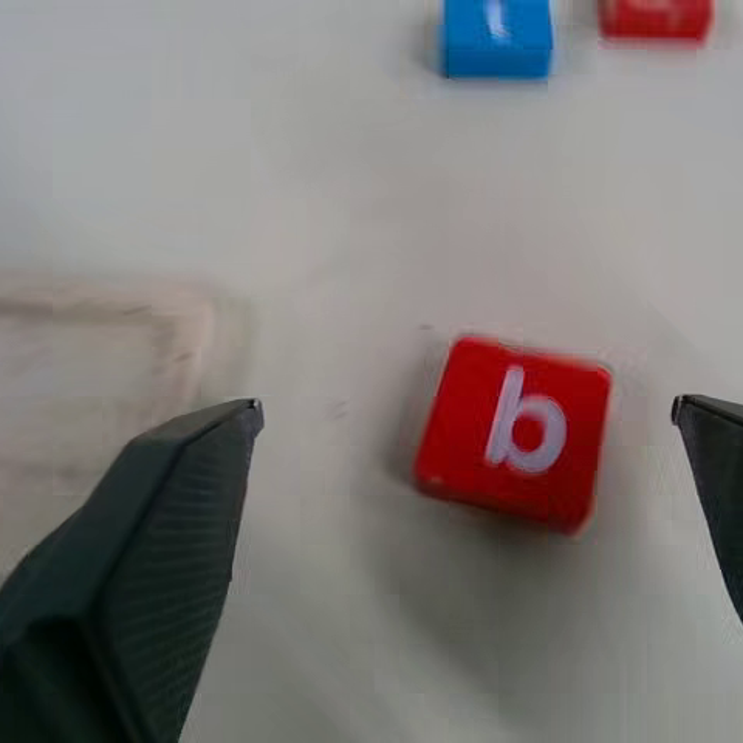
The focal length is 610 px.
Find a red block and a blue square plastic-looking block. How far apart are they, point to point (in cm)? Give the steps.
Red block: at (513, 440), depth ≈ 12.1 cm
Blue square plastic-looking block: at (491, 37), depth ≈ 18.5 cm
Offset in the image plane ≈ 11.5 cm
Depth offset = 18.5 − 12.1 = 6.4 cm
Straight-line distance = √(offset in the image plane² + depth offset²) = √(11.5² + 6.4²) = 13.2 cm
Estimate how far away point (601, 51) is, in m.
0.198
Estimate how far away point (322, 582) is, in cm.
11.9
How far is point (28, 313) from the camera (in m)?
0.142
